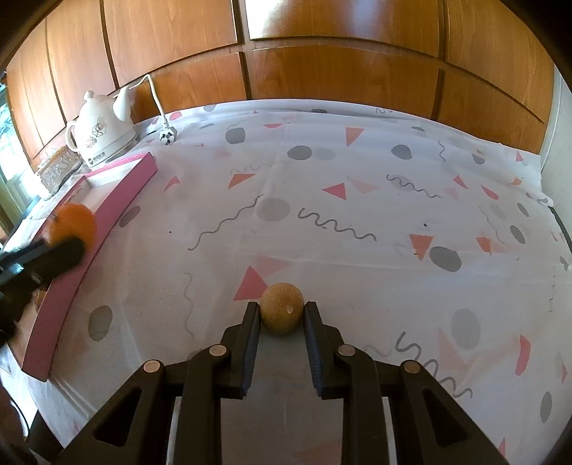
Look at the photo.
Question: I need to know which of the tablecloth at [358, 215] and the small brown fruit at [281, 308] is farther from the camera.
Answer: the tablecloth

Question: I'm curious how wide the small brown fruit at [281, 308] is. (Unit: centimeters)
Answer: 2 cm

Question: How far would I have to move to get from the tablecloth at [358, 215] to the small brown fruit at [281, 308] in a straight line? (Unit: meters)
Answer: 0.11 m

